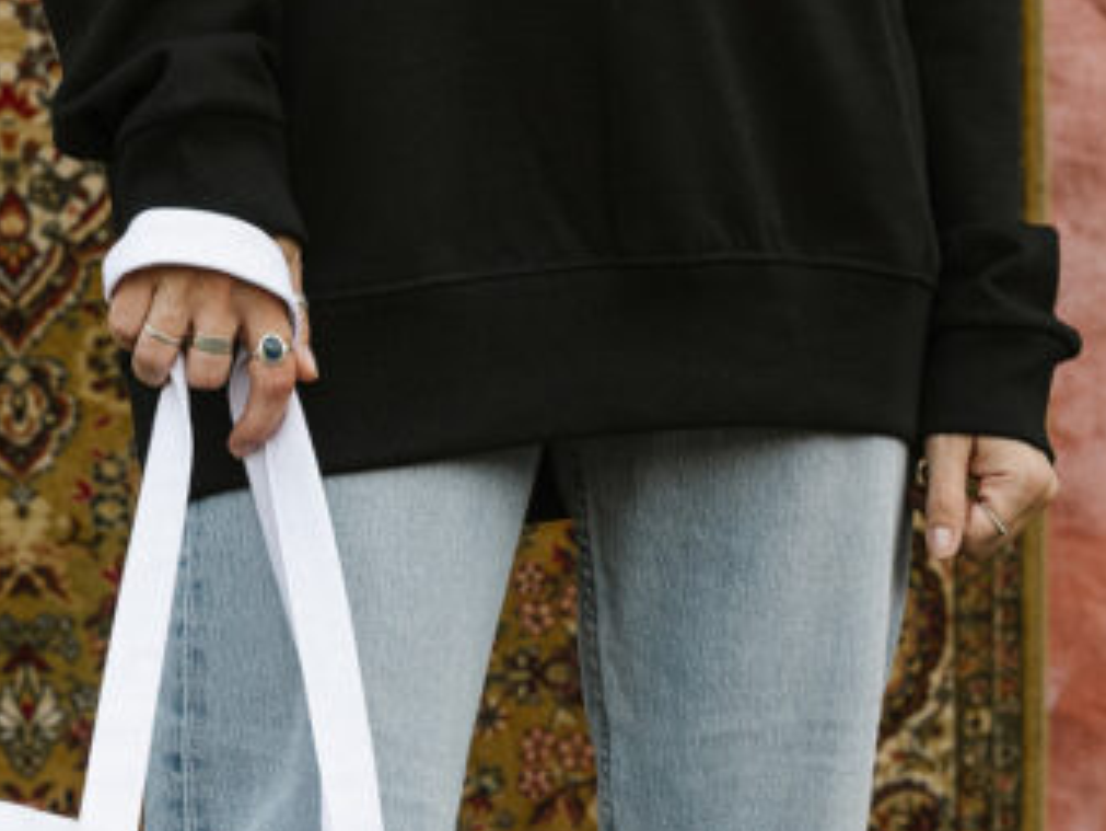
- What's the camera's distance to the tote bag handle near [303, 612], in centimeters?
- ~189.3 cm
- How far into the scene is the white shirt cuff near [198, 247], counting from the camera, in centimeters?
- ~186.4 cm
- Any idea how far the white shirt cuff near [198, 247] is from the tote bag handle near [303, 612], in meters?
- ~0.174 m
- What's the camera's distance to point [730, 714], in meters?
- ~2.130 m
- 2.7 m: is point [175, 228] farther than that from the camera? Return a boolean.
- false
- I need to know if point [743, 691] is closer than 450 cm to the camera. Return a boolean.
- true
